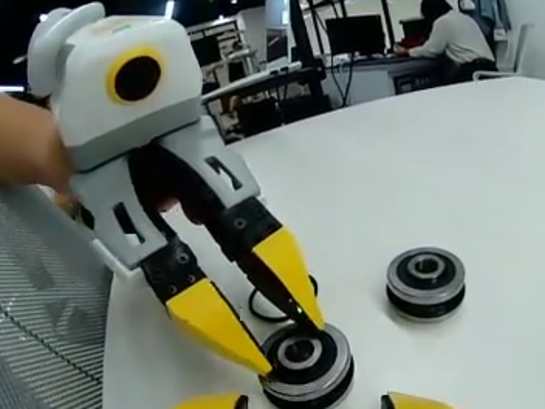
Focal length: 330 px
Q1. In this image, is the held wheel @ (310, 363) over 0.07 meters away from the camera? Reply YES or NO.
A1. YES

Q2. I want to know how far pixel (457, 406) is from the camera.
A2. Roughly 10 centimeters

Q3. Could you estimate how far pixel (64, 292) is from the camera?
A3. Roughly 23 centimeters

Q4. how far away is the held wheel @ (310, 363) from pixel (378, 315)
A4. Roughly 5 centimeters

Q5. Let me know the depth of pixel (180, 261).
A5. Roughly 13 centimeters

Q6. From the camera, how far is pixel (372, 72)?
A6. Roughly 197 centimeters

